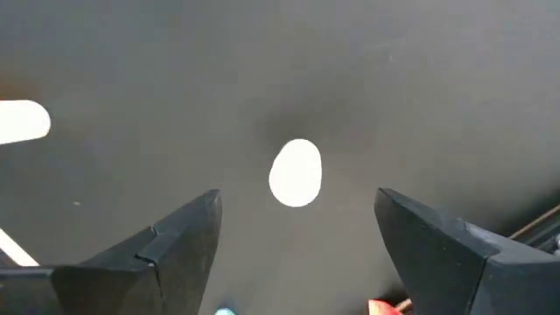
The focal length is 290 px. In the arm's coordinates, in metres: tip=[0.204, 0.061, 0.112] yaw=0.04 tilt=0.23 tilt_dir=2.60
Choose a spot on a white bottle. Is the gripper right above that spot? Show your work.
White bottle: at (296, 173)
Going straight down, the gripper lands at: (321, 146)
Offset right in the image ≈ -0.012 m
Offset up in the image ≈ -0.007 m
Image right, in the arm's axes = (cos(yaw), sin(yaw)) = (cos(0.04), sin(0.04)) = (0.999, 0.040)
Image up, in the arm's axes = (-sin(yaw), cos(yaw)) = (-0.040, 0.999)
Move = offset right * image right + offset up * image up = -0.012 * (0.999, 0.040) + (-0.007) * (-0.040, 0.999) = (-0.012, -0.007) m
New position = tip + move = (0.204, 0.061) + (-0.012, -0.007) = (0.192, 0.054) m
Length of the move = sqrt((-0.012)^2 + (-0.007)^2) = 0.014 m
Lined up (within 0.02 m)? 0.014 < 0.02, so yes
